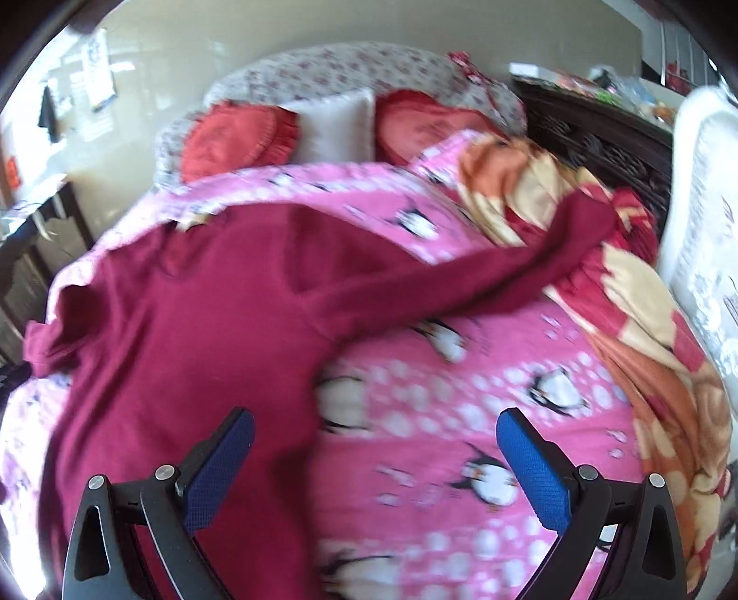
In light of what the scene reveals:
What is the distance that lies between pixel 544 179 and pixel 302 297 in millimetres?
396

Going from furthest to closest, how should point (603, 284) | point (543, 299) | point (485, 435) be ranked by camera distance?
point (543, 299) → point (603, 284) → point (485, 435)

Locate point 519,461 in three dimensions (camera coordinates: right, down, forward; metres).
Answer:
(0.054, 0.056, 0.080)

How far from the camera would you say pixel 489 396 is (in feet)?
0.708

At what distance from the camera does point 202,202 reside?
374 millimetres

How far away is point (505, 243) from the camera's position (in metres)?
0.331

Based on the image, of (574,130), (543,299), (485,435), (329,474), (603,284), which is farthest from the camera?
(574,130)

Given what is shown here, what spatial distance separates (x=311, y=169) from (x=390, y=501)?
444 mm

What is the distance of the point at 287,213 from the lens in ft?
0.932

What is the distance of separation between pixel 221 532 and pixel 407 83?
108.3 cm

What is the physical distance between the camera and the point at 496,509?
14.5cm

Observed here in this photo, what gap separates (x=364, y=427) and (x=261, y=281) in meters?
0.158

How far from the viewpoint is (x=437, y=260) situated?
28.7cm

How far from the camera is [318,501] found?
148mm

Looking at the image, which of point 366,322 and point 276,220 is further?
point 276,220

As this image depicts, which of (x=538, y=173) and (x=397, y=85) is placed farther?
(x=397, y=85)

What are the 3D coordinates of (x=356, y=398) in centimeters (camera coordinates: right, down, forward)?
(-1.0, 7.2, 20.2)

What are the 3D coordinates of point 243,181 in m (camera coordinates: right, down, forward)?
(-0.203, -0.197, 0.410)

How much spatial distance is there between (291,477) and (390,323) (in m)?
0.136

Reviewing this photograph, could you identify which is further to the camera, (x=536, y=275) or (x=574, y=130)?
(x=574, y=130)

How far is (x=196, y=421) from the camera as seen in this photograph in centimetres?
18.1

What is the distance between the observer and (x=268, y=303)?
0.792 feet

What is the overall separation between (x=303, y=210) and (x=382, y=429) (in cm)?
22.5
